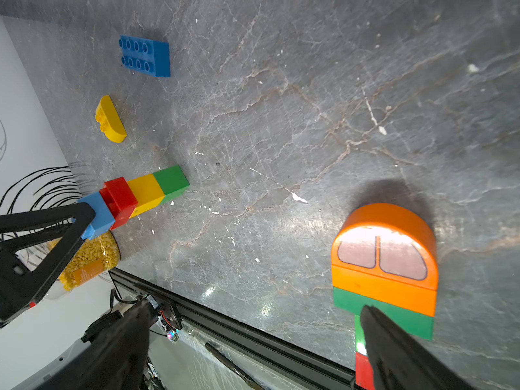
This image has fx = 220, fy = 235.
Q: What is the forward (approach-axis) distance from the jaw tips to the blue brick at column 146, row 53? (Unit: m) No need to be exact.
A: ~0.20m.
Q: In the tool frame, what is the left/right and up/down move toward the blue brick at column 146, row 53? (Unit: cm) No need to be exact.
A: 12cm to the left, 11cm up.
